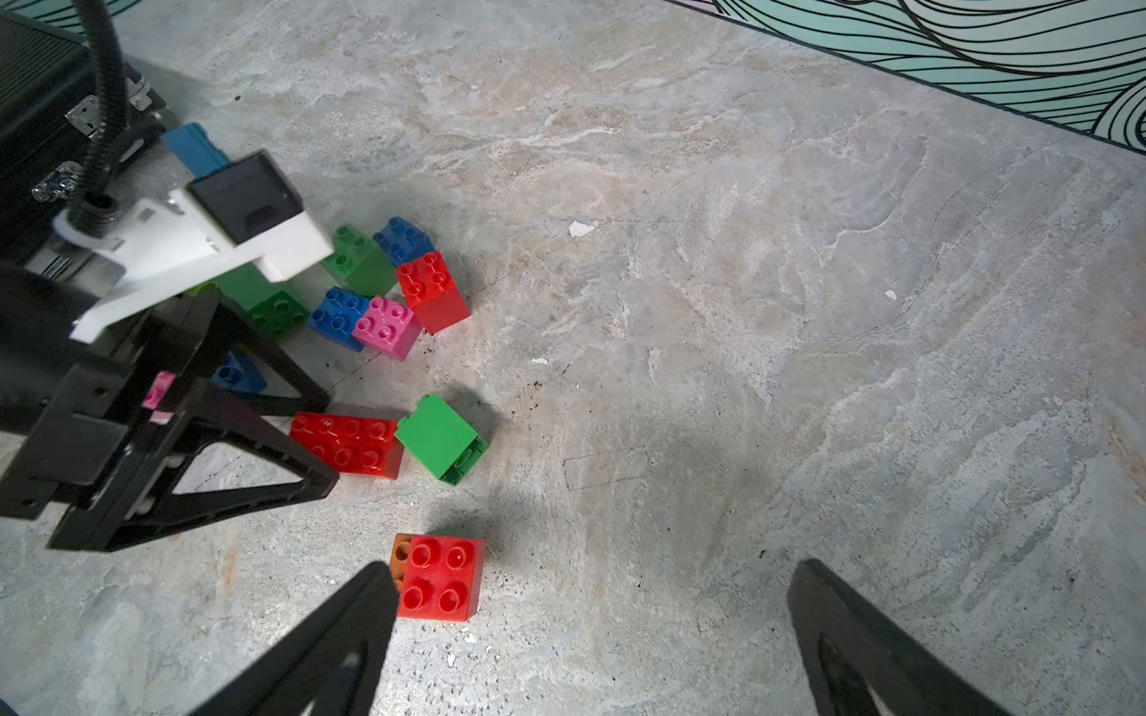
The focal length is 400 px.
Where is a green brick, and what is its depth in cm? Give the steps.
Pixel: (439, 438)
Edge pixels: (413, 412), (470, 468)
Size in pixels = √((470 − 413)² + (468 − 412)²) = 80 px
Actual size ≈ 5.0 cm
Depth = focal length × actual size / size in pixels = 400 × 5.0 / 80 = 25.0 cm
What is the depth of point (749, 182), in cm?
36.0
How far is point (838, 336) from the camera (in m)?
0.30
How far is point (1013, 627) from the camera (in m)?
0.23
